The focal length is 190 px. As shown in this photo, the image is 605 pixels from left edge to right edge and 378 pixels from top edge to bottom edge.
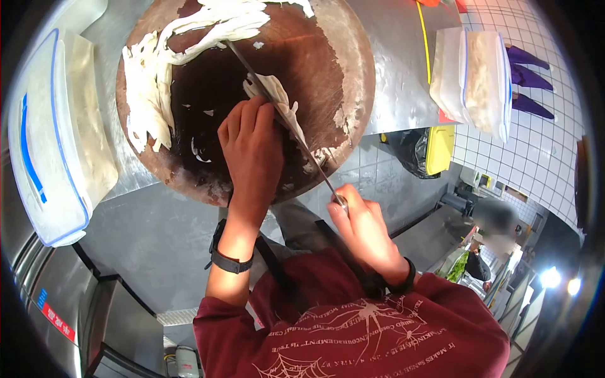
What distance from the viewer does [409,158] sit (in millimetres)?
1090

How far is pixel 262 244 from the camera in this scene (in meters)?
0.518

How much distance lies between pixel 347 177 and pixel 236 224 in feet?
4.272

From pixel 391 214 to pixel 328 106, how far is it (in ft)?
5.928

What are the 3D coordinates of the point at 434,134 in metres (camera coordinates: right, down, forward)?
(0.864, -0.309, 0.929)

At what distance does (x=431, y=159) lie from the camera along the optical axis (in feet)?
3.257

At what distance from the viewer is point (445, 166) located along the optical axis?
1.079 metres

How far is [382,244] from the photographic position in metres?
0.249

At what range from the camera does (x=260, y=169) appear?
238 millimetres

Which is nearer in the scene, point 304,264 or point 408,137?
point 304,264

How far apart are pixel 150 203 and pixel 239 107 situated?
129.2cm

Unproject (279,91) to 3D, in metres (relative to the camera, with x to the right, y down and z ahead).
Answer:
(-0.021, -0.134, 0.257)

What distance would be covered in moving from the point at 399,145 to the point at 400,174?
682 mm

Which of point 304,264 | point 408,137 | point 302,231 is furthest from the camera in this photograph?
point 408,137

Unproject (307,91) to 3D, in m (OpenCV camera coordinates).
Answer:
(0.022, -0.149, 0.283)

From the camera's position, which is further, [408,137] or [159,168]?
[408,137]

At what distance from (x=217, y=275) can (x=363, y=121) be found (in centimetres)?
37.5

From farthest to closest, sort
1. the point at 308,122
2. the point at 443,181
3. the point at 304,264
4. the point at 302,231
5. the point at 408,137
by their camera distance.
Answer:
the point at 443,181 → the point at 408,137 → the point at 302,231 → the point at 304,264 → the point at 308,122

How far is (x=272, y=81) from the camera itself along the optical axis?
0.820ft

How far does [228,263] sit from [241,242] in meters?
0.038

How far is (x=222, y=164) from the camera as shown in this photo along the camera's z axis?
0.921 feet

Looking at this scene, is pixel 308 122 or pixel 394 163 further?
pixel 394 163

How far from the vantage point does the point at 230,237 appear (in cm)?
26.5
